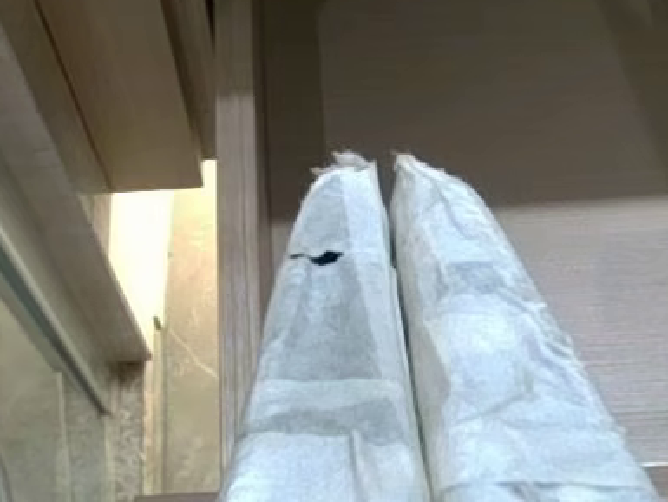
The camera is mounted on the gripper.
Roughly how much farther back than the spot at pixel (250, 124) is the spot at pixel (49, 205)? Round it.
0.09 m

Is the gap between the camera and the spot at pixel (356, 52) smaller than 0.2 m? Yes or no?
no

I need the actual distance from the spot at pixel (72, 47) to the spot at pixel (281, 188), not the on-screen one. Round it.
0.13 m

